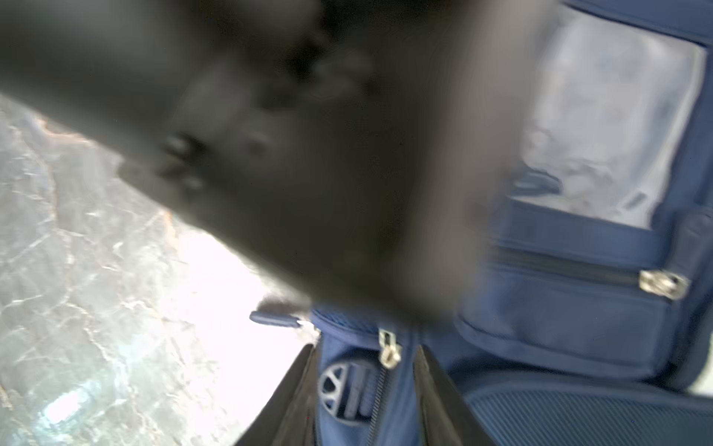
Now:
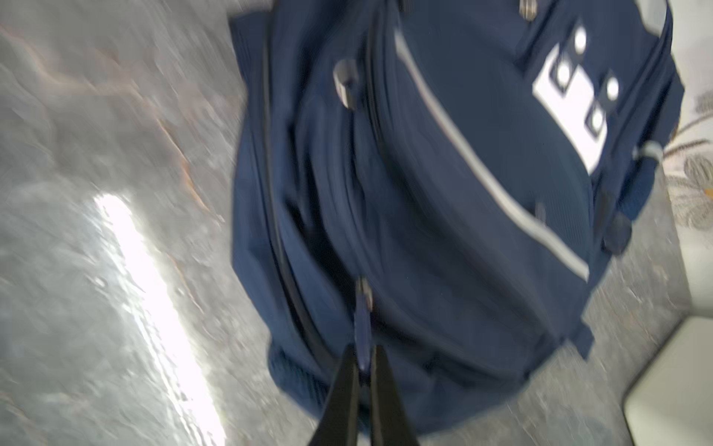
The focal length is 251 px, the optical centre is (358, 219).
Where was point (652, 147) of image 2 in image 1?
out of view
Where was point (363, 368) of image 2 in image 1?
moved
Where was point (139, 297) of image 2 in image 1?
[122, 348]
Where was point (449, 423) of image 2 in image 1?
out of view
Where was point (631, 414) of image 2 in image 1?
out of view
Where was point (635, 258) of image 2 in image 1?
out of view
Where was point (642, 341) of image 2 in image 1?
out of view
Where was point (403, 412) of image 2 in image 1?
on the gripper
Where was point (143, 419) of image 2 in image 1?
out of view
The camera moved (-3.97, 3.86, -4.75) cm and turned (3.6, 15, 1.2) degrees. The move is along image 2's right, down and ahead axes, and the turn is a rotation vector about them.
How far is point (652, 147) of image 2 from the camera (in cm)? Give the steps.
Same point in image 1: out of view, so can't triangulate
Depth by eye ≈ 24.4 cm
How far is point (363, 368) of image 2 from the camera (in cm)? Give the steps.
Same point in image 1: it moved, so can't triangulate
Depth by eye ≈ 8.3 cm
